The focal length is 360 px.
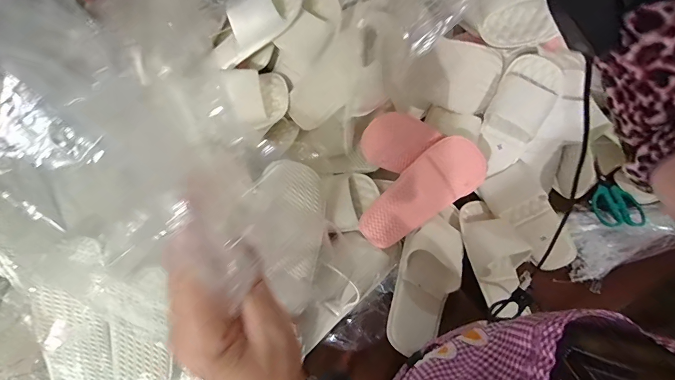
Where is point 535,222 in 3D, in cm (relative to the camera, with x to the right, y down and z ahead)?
(36.4, 6.0, 65.5)

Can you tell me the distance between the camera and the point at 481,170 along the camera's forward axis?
1.951 feet

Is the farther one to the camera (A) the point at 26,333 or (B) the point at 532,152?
(B) the point at 532,152

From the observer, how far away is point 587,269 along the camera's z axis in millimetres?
627

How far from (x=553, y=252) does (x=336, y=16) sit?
0.569 m

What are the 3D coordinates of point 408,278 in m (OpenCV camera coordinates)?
(0.118, 0.147, 0.590)

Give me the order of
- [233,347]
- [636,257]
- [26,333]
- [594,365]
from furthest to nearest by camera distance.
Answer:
[636,257], [26,333], [594,365], [233,347]

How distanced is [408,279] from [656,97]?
1.321 ft

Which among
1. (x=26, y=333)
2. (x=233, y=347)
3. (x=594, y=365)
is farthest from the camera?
(x=26, y=333)

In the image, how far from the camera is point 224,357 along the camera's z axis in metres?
0.174

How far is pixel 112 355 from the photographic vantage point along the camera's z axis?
469mm

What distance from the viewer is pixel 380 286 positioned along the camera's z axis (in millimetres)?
589

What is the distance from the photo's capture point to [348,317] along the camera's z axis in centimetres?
58.8

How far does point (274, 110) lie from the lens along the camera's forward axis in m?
0.632

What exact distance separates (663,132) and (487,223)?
1.164ft

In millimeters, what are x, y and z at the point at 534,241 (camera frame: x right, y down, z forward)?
(358, 94, 648)

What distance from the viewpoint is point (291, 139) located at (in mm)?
650

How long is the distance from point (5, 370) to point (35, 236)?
0.561 ft

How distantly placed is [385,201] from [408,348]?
0.749 feet

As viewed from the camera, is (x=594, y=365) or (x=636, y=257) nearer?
(x=594, y=365)

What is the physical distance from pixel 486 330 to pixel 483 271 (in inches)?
8.68

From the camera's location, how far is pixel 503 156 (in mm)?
656

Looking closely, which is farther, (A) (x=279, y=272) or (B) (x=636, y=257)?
(B) (x=636, y=257)
